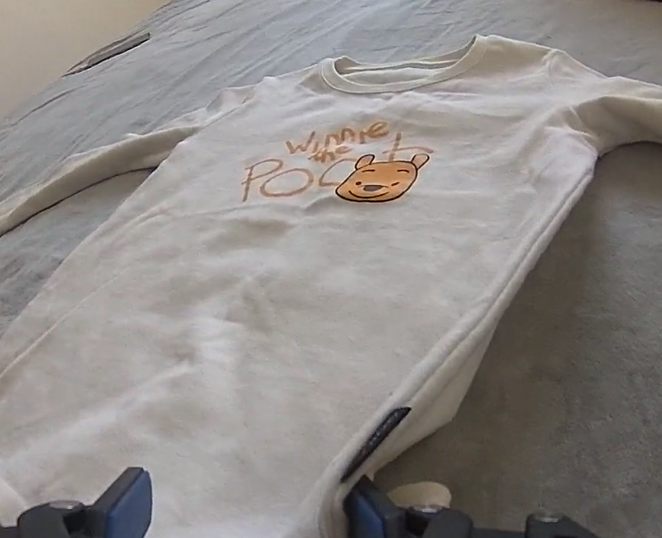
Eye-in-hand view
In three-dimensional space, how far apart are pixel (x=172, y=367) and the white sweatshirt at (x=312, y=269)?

Approx. 8.7 centimeters.

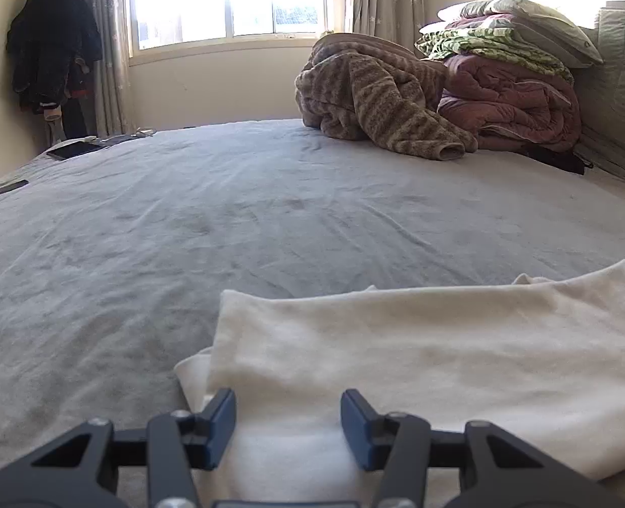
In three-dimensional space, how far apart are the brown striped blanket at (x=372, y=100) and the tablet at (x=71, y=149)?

Approx. 115.1 centimeters.

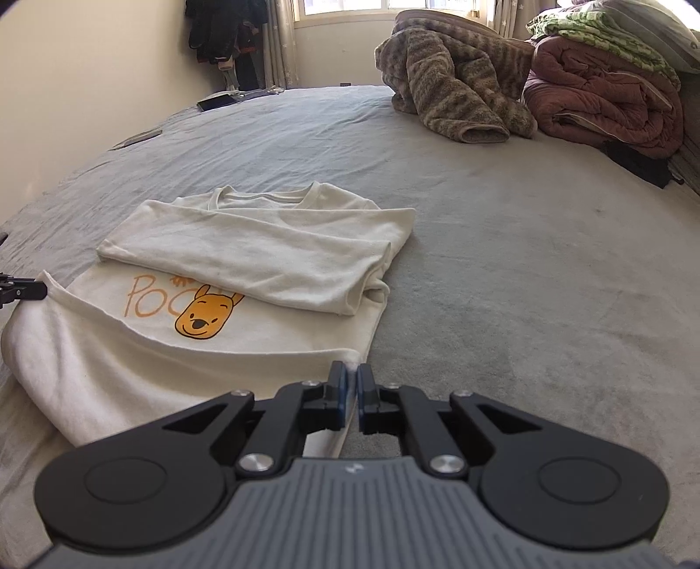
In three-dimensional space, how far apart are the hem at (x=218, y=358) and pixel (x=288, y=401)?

Approx. 11.1 centimeters.

